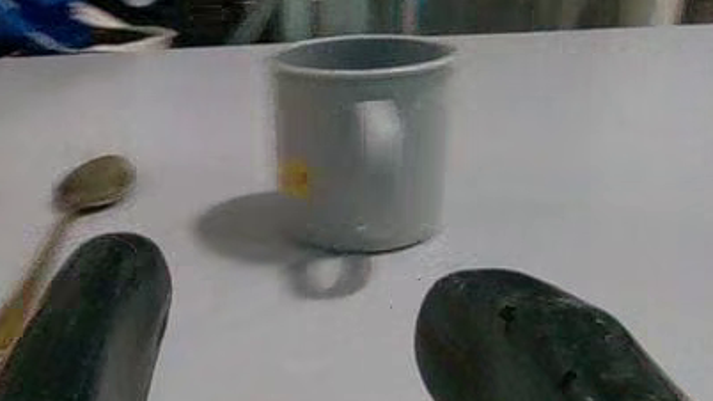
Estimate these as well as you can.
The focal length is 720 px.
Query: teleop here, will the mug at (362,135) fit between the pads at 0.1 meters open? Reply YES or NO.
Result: YES
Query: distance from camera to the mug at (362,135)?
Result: 0.281 meters
